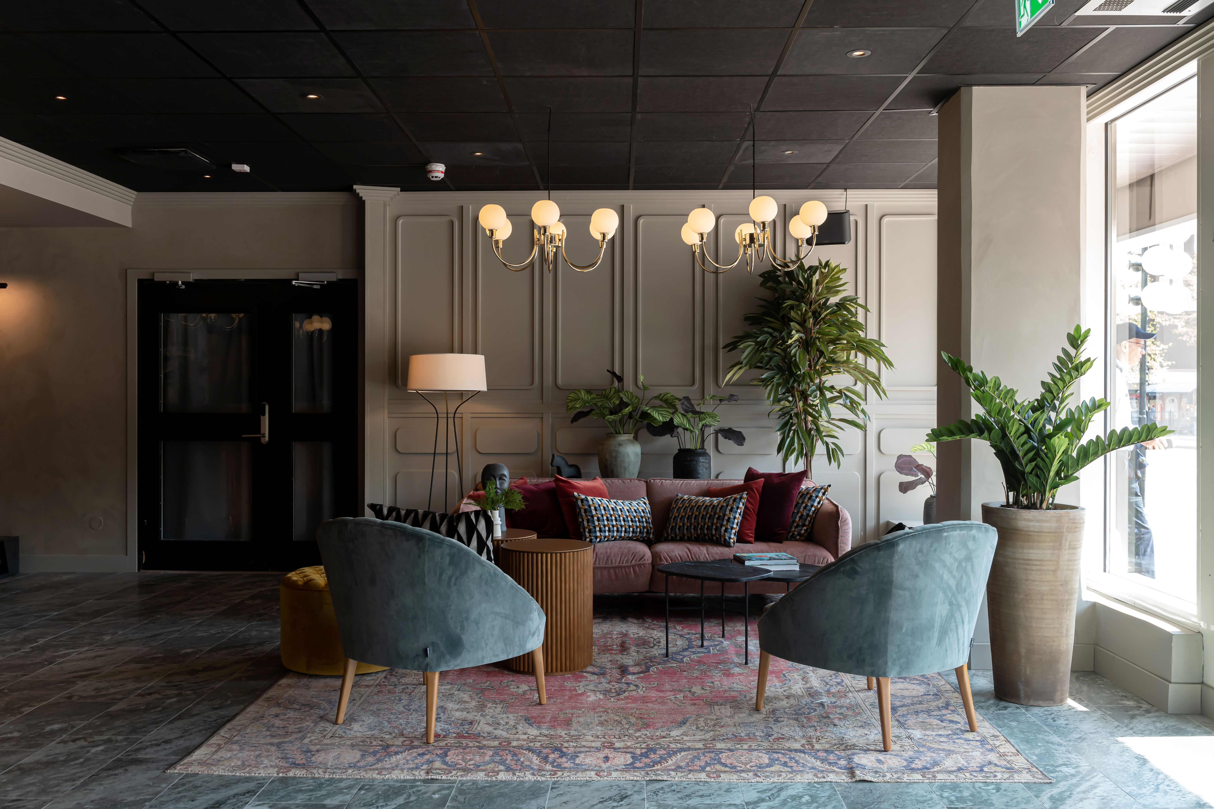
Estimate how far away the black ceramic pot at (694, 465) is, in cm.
569.5
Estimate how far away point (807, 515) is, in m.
4.895
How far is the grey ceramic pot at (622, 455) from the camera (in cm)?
572.7
